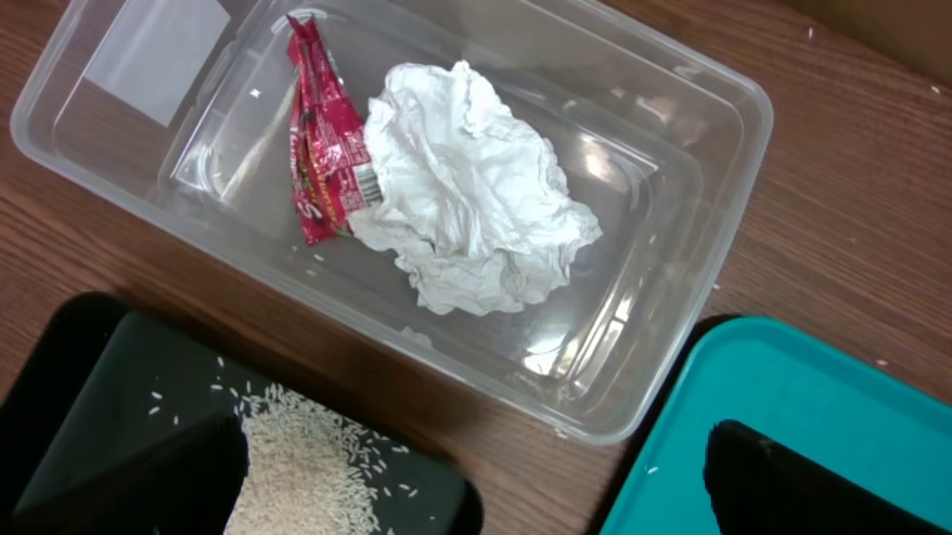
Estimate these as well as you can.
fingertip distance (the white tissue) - 20.3 cm.
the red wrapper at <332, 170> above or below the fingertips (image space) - Above.
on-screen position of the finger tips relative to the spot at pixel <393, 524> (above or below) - Above.
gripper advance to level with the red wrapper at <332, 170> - 22.2 cm.
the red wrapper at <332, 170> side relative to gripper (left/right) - Left.
